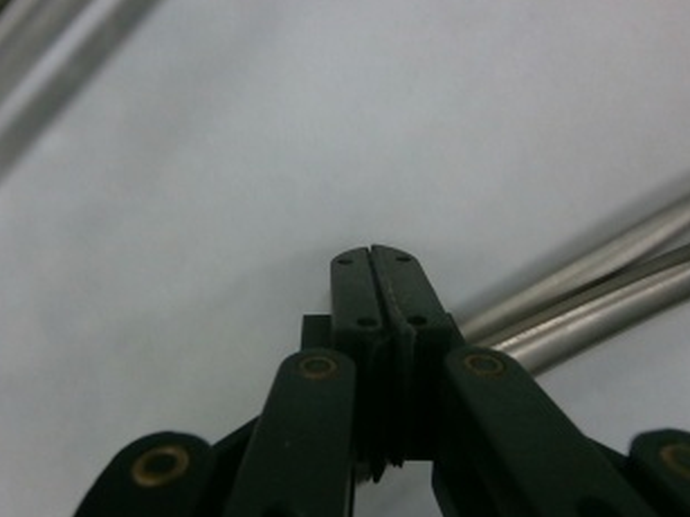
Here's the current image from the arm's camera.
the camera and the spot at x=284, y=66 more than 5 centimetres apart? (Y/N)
Y
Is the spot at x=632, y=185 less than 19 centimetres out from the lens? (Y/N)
Y
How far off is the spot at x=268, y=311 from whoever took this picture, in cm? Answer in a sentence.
The distance from the camera to the spot at x=268, y=311 is 10.7 centimetres.
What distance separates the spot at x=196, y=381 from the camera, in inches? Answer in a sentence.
From where the picture was taken, the spot at x=196, y=381 is about 4.2 inches away.
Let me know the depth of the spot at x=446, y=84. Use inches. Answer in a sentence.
From where the picture was taken, the spot at x=446, y=84 is about 4.3 inches away.
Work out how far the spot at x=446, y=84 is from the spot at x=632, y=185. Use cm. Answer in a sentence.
From the spot at x=446, y=84 to the spot at x=632, y=185 it is 4.8 centimetres.
